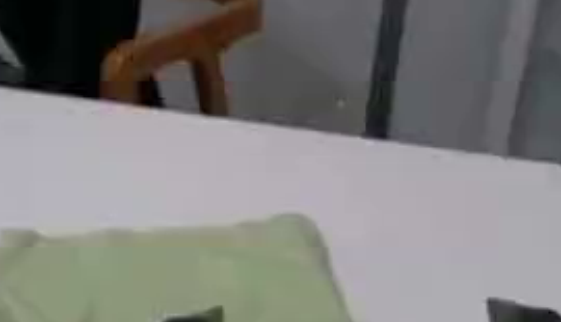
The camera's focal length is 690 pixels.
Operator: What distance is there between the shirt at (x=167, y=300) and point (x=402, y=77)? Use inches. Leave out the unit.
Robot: 60.3
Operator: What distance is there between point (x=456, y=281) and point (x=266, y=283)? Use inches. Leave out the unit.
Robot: 4.1
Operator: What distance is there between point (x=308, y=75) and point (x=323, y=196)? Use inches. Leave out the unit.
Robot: 55.7
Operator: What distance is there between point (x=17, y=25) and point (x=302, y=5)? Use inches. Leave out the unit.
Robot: 36.1
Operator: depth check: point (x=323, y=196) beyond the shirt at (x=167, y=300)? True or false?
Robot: true
